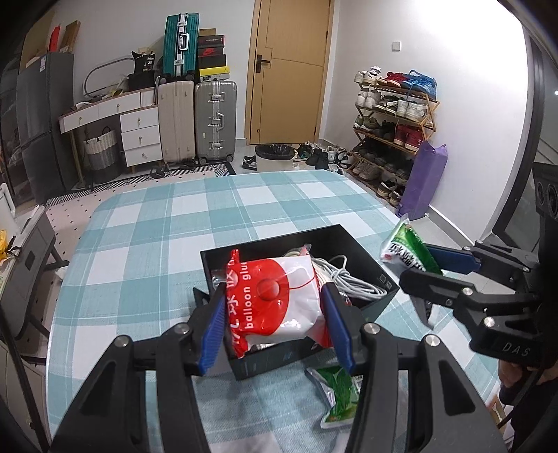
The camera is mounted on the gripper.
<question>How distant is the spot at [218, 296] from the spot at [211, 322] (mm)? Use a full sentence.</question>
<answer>The 3D distance between the spot at [211, 322] and the spot at [218, 296] comes to 19 mm.</answer>
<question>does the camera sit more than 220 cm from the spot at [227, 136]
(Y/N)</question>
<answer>N</answer>
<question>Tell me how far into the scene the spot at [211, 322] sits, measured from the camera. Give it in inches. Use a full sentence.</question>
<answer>The spot at [211, 322] lies at roughly 3 in from the camera.</answer>
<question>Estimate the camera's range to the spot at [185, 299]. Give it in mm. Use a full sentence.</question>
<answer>The camera sees the spot at [185, 299] at a depth of 242 mm.</answer>
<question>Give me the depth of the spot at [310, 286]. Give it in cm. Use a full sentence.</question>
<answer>In this image, the depth of the spot at [310, 286] is roughly 11 cm.</answer>
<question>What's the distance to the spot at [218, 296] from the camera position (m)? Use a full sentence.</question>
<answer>From where the picture was taken, the spot at [218, 296] is about 0.10 m away.</answer>
